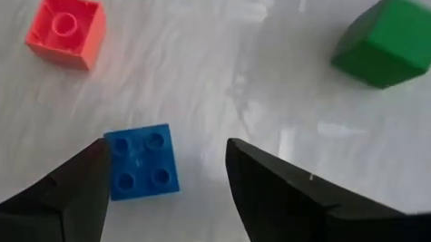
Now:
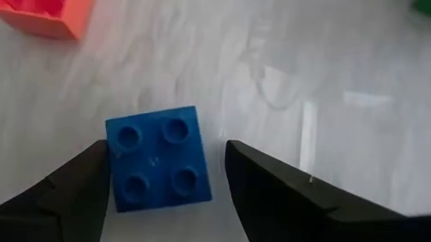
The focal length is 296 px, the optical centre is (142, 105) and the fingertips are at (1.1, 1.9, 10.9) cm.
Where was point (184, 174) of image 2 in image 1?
[161, 172]
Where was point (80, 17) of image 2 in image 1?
[93, 54]
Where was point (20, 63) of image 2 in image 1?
[41, 85]
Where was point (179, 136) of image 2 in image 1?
[157, 145]
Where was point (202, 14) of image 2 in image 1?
[184, 57]
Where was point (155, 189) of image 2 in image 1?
[139, 183]
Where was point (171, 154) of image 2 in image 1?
[152, 158]
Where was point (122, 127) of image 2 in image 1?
[117, 138]
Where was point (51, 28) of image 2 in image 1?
[70, 61]
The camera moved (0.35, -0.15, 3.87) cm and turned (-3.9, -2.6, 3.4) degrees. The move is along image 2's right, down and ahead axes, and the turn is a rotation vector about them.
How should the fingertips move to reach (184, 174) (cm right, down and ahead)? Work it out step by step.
Match in image 1: (161, 172)
Lens distortion: small
Without the rotation = (161, 172) rotated by (3.9, 2.6, -3.4) degrees = (178, 150)
Parallax in y = 150 - 174 = -24 px
Pixels from centre = 150 - 105 = 45 px
Depth = (focal length × move down - pixels from centre × move ahead) / parallax = (296 × (-0.15) - 45 × 3.87) / (-24) = (-44.4 - 174.15) / (-24) = -218.55 / (-24) = 9.1 cm
Right of the camera = (x - centre x) × depth / focal length = (184 - 142) × 9.1 / 296 = 1.3 cm
Down from the camera = (y - centre y) × depth / focal length = (174 - 105) × 9.1 / 296 = 2.1 cm
Offset = (right, down, depth) - fingertips = (1.3, 2.1, 9.1) - (1.1, 1.9, 10.9) = (0.2, 0.2, -1.8) cm
Between the fingers? yes
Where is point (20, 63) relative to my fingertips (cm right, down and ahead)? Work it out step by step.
Match in image 1: (41, 85)
Lens distortion: small
Without the rotation = (41, 85) rotated by (3.9, 2.6, -3.4) degrees = (54, 71)
Parallax in x = 54 - 20 = 34 px
Pixels from centre = 54 - 142 = -88 px
Depth = (focal length × move right - pixels from centre × move ahead) / parallax = (296 × 0.35 - (-88) × 3.87) / 34 = (103.6 - (-340.56)) / 34 = 444.16 / 34 = 13.1 cm
Right of the camera = (x - centre x) × depth / focal length = (20 - 142) × 13.1 / 296 = -5.4 cm
Down from the camera = (y - centre y) × depth / focal length = (63 - 105) × 13.1 / 296 = -1.9 cm
Offset = (right, down, depth) - fingertips = (-5.4, -1.9, 13.1) - (1.1, 1.9, 10.9) = (-6.5, -3.8, 2.2) cm
Between the fingers? no
